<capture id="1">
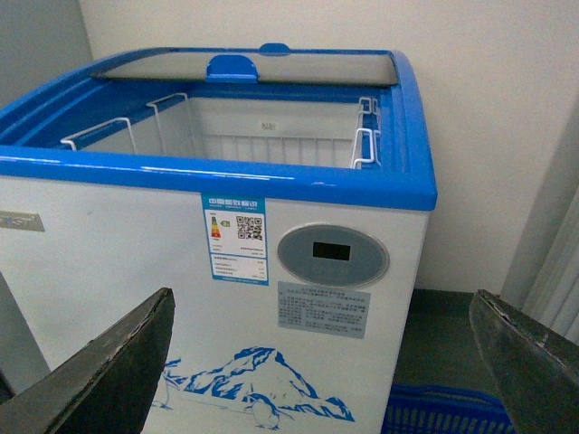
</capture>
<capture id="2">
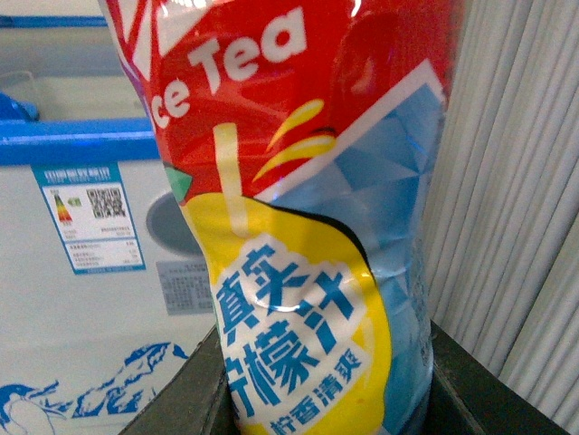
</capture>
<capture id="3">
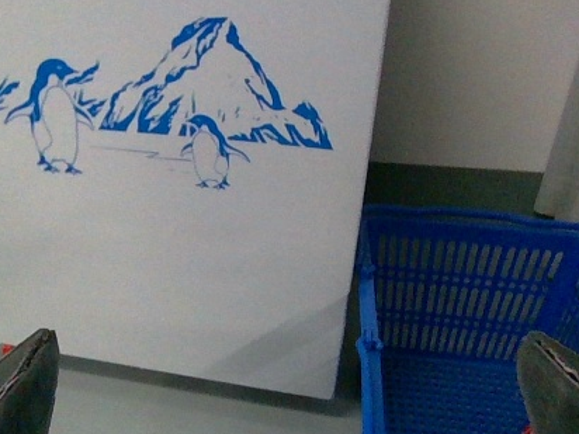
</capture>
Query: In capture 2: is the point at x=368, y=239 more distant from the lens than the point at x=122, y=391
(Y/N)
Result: N
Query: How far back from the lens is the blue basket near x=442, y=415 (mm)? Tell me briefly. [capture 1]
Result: Roughly 732 millimetres.
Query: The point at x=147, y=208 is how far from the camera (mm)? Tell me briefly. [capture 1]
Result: About 392 millimetres from the camera.
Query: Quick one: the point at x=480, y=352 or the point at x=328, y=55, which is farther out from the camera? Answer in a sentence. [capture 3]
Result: It would be the point at x=480, y=352.
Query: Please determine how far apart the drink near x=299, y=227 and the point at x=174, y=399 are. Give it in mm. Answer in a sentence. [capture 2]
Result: I get 38 millimetres.
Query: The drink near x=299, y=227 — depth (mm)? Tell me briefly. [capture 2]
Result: About 60 millimetres from the camera.
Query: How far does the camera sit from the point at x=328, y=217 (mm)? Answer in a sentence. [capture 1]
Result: The depth is 350 millimetres.
